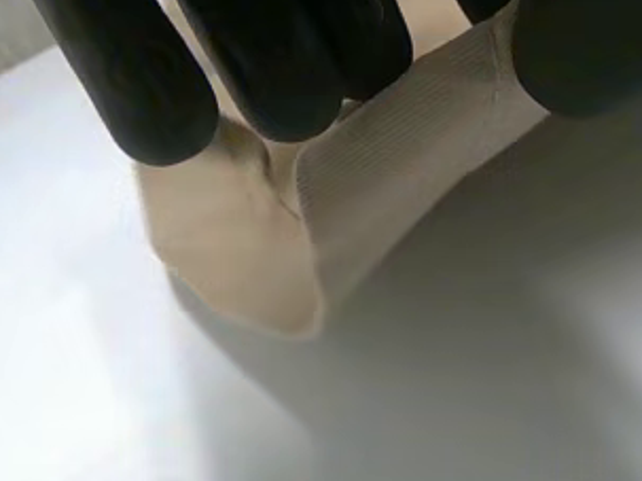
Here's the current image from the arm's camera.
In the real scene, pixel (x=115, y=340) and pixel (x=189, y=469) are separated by 0.076 m, point to point.
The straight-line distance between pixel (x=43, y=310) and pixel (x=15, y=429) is 0.064 m.
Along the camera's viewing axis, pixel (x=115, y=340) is 0.305 m out.
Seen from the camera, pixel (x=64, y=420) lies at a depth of 0.282 m.
